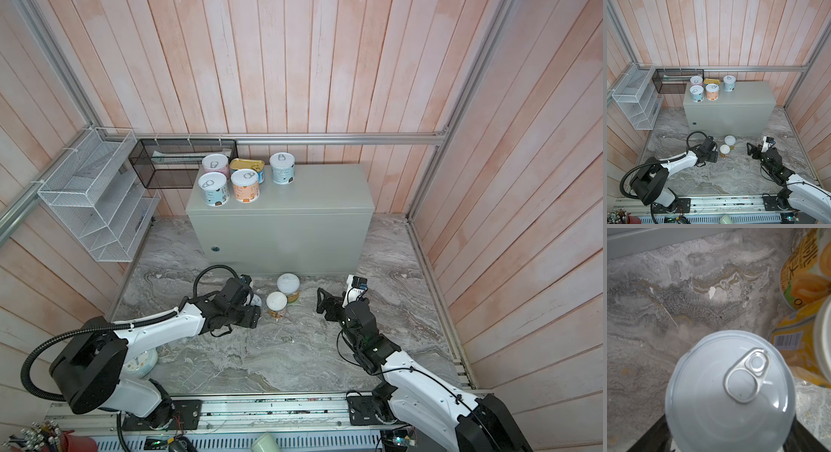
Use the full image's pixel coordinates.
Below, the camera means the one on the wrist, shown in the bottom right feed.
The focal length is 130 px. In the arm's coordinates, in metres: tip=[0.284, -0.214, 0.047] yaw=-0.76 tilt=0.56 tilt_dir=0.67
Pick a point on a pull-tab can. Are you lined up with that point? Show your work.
Pull-tab can: at (729, 392)
Going straight down, the gripper lands at: (724, 416)
Offset right in the picture ~ 0.000 m
Offset up in the picture ~ 0.022 m
Picture right, in the arm's axes = (cos(yaw), sin(yaw)) = (cos(-0.76), sin(-0.76)) = (0.725, -0.689)
Picture up, in the arm's axes = (-sin(yaw), cos(yaw)) = (0.689, 0.725)
Move = offset right * picture right + offset up * picture up = 0.000 * (0.725, -0.689) + 0.022 * (0.689, 0.725) = (0.015, 0.016) m
Target = tip + move = (0.284, -0.214) + (0.015, 0.016) = (0.299, -0.198) m
Distance to move = sqrt(0.015**2 + 0.016**2) = 0.022 m
Lined up (within 0.02 m)? 0.022 >= 0.02, so no
